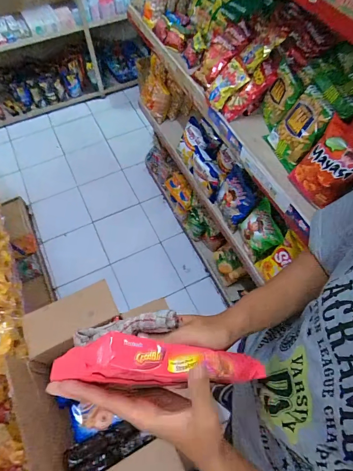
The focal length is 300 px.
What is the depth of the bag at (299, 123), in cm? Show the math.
Edges: (324, 98), (276, 156)
Actual size: about 18.4 cm
Size in pixels = sqrt((324 - 276)^2 + (156 - 98)^2) = 75 px
Depth = focal length * actual size / size in pixels = 300 * 18.4 / 75 = 73.6 cm
